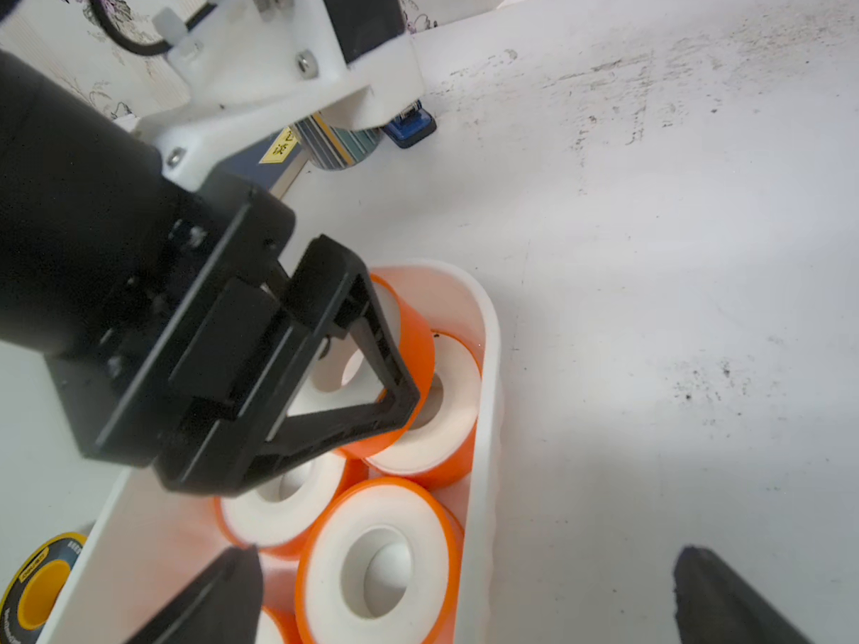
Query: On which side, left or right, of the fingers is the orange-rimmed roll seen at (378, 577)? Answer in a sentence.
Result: Compared with the jaws, the orange-rimmed roll seen at (378, 577) is off to the left.
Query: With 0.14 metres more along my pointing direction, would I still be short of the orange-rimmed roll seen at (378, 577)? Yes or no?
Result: no
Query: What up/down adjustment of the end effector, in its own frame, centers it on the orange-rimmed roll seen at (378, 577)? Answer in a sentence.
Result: The up/down move of the end effector in its own frame that lines it up with the orange-rimmed roll seen at (378, 577) is 0.106 metres down.
